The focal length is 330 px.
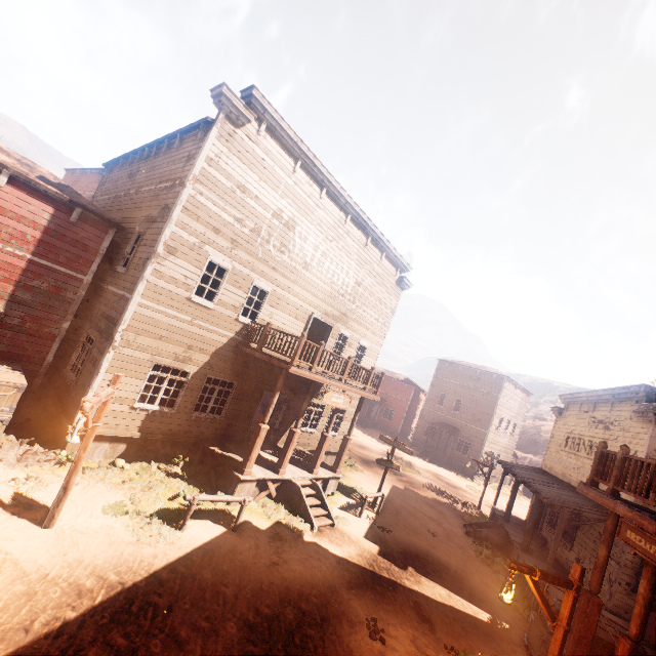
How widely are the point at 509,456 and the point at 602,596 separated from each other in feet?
98.3

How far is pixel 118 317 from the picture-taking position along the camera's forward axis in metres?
9.96

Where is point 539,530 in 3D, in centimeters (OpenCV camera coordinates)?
(1122, 1073, 1739)

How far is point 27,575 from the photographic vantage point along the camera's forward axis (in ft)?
18.6

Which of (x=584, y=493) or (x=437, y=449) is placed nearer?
(x=584, y=493)

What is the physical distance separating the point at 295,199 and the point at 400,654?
1412cm

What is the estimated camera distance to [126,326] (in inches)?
385

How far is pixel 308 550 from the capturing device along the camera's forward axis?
9688 millimetres

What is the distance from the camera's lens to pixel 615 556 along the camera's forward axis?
11.1 metres

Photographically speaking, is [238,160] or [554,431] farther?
[554,431]

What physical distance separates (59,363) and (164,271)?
5815mm

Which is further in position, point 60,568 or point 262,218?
point 262,218

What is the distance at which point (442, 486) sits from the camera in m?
25.2

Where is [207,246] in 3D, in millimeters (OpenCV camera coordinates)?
(-4065, -2750, 11070)

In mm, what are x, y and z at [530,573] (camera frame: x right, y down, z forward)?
(3843, 4660, 6227)

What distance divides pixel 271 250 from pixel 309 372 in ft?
17.0

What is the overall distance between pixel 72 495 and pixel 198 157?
9999mm

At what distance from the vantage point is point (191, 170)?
10.3 metres

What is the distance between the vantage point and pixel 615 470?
23.3ft

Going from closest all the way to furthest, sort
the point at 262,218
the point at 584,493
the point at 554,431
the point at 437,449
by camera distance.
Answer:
the point at 584,493, the point at 262,218, the point at 554,431, the point at 437,449

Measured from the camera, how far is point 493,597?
1124cm

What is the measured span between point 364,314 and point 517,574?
13252 millimetres

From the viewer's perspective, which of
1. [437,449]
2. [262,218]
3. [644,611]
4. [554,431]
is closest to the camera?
[644,611]
